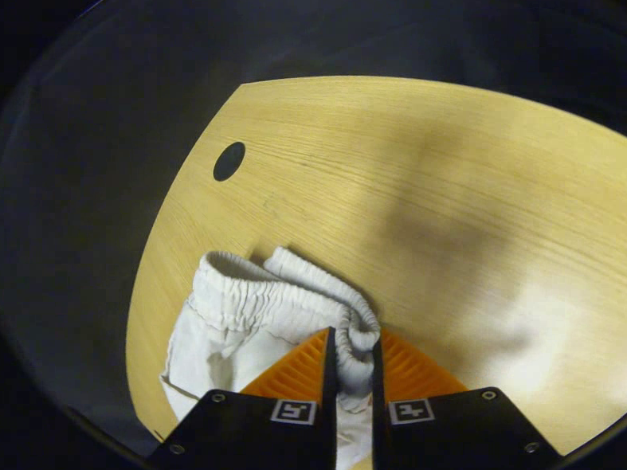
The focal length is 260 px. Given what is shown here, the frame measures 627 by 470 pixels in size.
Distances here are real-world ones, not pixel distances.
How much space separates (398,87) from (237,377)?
28.2cm

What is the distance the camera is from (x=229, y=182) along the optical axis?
24.4 cm

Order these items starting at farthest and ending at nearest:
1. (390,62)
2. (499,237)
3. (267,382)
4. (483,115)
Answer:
(390,62)
(483,115)
(499,237)
(267,382)

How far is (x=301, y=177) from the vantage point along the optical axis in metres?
0.194

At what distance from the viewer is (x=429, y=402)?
5.9cm

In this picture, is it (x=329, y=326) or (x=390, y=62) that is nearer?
(x=329, y=326)

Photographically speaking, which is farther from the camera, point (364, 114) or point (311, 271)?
point (364, 114)

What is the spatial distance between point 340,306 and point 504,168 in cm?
13.3

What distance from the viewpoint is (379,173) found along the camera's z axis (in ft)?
0.522

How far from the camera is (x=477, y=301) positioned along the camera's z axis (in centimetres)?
10.6

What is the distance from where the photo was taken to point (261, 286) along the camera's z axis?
0.145 meters

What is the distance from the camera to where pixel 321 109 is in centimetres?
21.2

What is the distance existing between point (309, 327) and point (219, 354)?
0.071 metres

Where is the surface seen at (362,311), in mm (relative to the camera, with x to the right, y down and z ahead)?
(25, 47, 130)

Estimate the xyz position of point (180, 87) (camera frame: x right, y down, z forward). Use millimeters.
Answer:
(-198, -228, 265)

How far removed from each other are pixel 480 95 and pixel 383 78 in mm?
94

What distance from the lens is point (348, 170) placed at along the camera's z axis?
173mm

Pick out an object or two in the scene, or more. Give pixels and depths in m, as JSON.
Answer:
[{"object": "white trousers", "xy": [236, 330], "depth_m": 0.150}]
